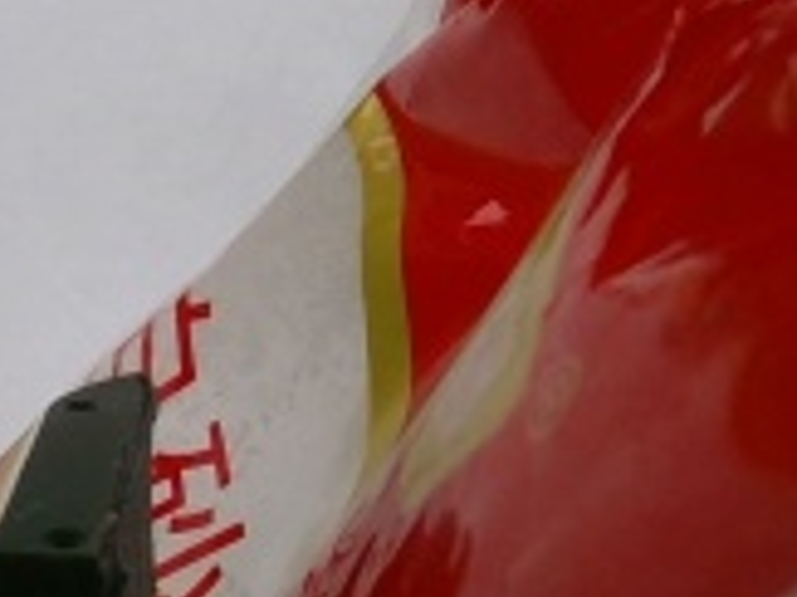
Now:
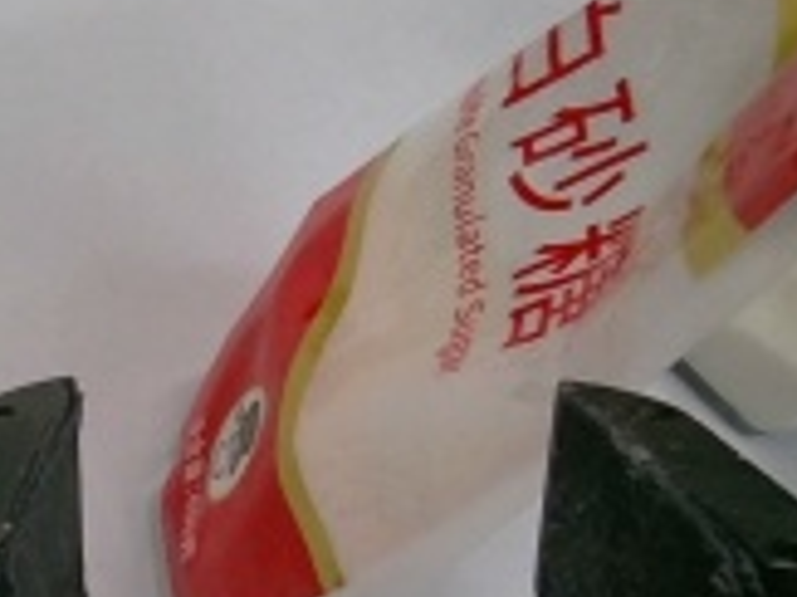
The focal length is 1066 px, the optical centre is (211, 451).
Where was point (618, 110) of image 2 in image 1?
[213, 466]
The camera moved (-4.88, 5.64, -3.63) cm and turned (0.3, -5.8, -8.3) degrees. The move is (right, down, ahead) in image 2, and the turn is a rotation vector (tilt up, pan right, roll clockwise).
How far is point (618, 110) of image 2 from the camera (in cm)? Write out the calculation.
In image 1: (213, 466)
Lens distortion: small
Without the rotation = (213, 466) rotated by (-0.3, 5.8, 8.3) degrees = (318, 480)
Shift in y = 480 - 110 = 370 px
Pixels from centre = 480 - 451 = 29 px
Depth = (focal length * move down - pixels from centre * move ahead) / shift = (1066 * 5.64 - 29 * (-3.63)) / 370 = (6012.24 - (-105.27)) / 370 = 6117.51 / 370 = 16.5 cm
